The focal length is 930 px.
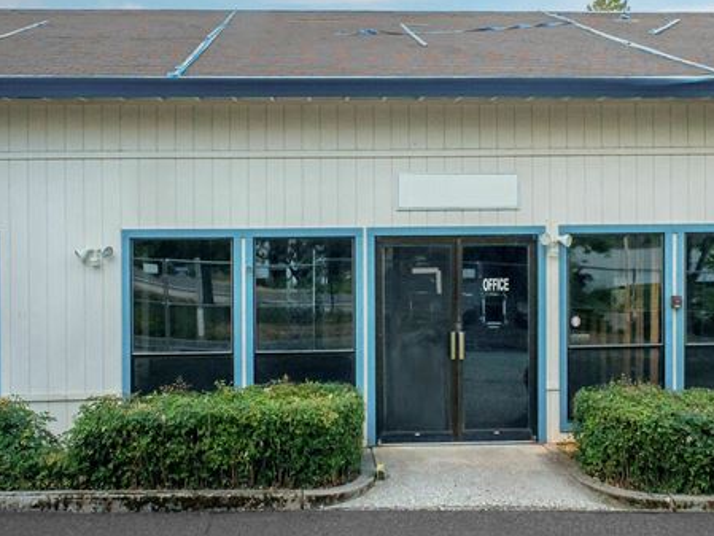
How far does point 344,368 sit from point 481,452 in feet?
5.11

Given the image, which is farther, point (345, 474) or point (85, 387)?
point (85, 387)

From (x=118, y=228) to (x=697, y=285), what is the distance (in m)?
5.66

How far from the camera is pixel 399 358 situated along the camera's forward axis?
9141 mm

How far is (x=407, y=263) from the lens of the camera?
357 inches

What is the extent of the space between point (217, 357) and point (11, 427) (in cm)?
196

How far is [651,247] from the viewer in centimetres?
892

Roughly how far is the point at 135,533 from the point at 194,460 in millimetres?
789

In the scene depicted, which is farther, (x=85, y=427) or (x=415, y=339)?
(x=415, y=339)

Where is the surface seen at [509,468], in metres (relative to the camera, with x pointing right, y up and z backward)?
(1.37, -1.79, -8.16)

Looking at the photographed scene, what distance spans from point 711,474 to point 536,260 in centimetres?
291

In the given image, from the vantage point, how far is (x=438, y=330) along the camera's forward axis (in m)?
9.11

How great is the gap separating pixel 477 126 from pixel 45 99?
4.02 metres

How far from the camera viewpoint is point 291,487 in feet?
23.9

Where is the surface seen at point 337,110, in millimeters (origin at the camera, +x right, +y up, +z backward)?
(-161, 1525, -9039)

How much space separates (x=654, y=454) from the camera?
6.98m

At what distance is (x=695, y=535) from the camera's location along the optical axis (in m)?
6.22

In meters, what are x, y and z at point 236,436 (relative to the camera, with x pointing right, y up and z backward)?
(-0.90, -1.29, -7.28)

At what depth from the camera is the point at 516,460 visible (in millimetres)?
8428

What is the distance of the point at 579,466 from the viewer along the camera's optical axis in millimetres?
7832

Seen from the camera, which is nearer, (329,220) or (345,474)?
(345,474)
